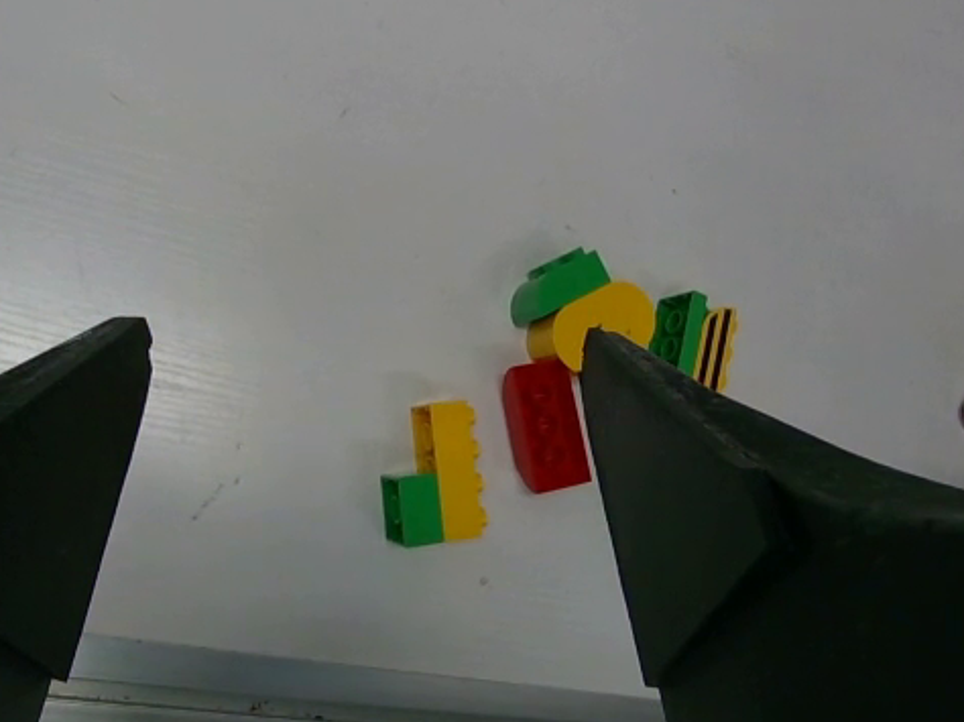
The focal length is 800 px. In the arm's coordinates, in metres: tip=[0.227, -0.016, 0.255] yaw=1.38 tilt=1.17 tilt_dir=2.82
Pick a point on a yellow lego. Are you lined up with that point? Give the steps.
Yellow lego: pixel (440, 424)
Going straight down, the gripper lands at: (230, 422)
Gap right in the image ≈ 0.094 m
Gap up in the image ≈ 0.000 m
Image right, in the arm's axes = (cos(yaw), sin(yaw)) = (cos(1.38), sin(1.38)) = (0.190, 0.982)
Image up, in the arm's axes = (-sin(yaw), cos(yaw)) = (-0.982, 0.190)
Move = gap right · image right + gap up · image up = 0.094 · (0.190, 0.982) + 0.000 · (-0.982, 0.190) = (0.018, 0.092) m
Target = tip + move = (0.227, -0.016) + (0.018, 0.092) = (0.245, 0.076) m
Length of the move = √(0.018² + 0.092²) = 0.094 m
Lined up (within 0.02 m)? 0.094 ≥ 0.02, so no
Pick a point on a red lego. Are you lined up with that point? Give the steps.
Red lego: pixel (539, 403)
Going straight down, the gripper lands at: (230, 422)
Gap right in the image ≈ 0.151 m
Gap up in the image ≈ 0.012 m
Image right, in the arm's axes = (cos(yaw), sin(yaw)) = (cos(1.38), sin(1.38)) = (0.190, 0.982)
Image up, in the arm's axes = (-sin(yaw), cos(yaw)) = (-0.982, 0.190)
Move = gap right · image right + gap up · image up = 0.151 · (0.190, 0.982) + 0.012 · (-0.982, 0.190) = (0.017, 0.151) m
Target = tip + move = (0.227, -0.016) + (0.017, 0.151) = (0.244, 0.135) m
Length of the move = √(0.017² + 0.151²) = 0.152 m
Lined up (within 0.02 m)? 0.152 ≥ 0.02, so no
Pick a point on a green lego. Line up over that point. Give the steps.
Green lego: pixel (570, 275)
Going straight down, the gripper lands at: (230, 422)
Gap right in the image ≈ 0.165 m
Gap up in the image ≈ 0.077 m
Image right, in the arm's axes = (cos(yaw), sin(yaw)) = (cos(1.38), sin(1.38)) = (0.190, 0.982)
Image up, in the arm's axes = (-sin(yaw), cos(yaw)) = (-0.982, 0.190)
Move = gap right · image right + gap up · image up = 0.165 · (0.190, 0.982) + 0.077 · (-0.982, 0.190) = (-0.044, 0.177) m
Target = tip + move = (0.227, -0.016) + (-0.044, 0.177) = (0.183, 0.161) m
Length of the move = √((-0.044)² + 0.177²) = 0.182 m
Lined up before the move (within 0.02 m)? 0.182 ≥ 0.02, so no
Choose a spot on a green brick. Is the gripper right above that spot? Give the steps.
Green brick: pixel (680, 316)
Going straight down, the gripper lands at: (230, 422)
Gap right in the image ≈ 0.239 m
Gap up in the image ≈ 0.063 m
Image right, in the arm's axes = (cos(yaw), sin(yaw)) = (cos(1.38), sin(1.38)) = (0.190, 0.982)
Image up, in the arm's axes = (-sin(yaw), cos(yaw)) = (-0.982, 0.190)
Move = gap right · image right + gap up · image up = 0.239 · (0.190, 0.982) + 0.063 · (-0.982, 0.190) = (-0.016, 0.247) m
Target = tip + move = (0.227, -0.016) + (-0.016, 0.247) = (0.211, 0.231) m
Length of the move = √((-0.016)² + 0.247²) = 0.248 m
Lined up (within 0.02 m)? 0.248 ≥ 0.02, so no
